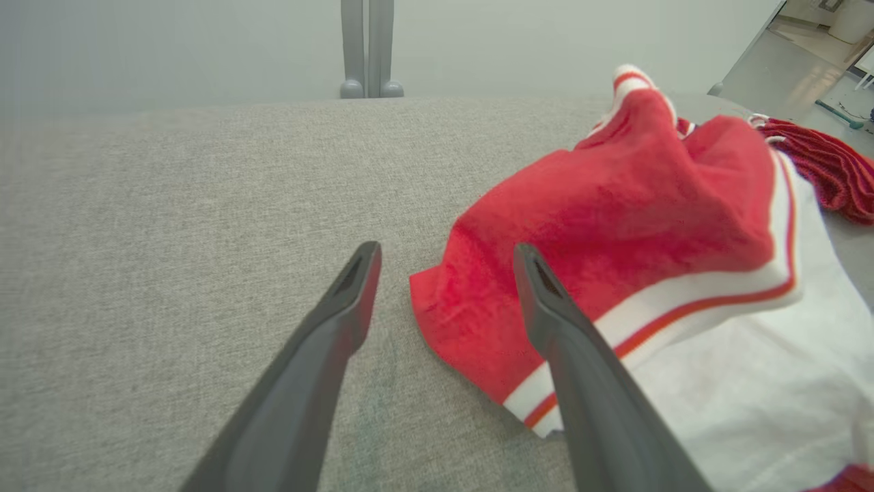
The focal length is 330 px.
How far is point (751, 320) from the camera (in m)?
0.111
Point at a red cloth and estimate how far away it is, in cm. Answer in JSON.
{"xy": [653, 210], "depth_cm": 8.4}
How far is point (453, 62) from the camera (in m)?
0.603
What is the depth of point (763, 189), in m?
0.080
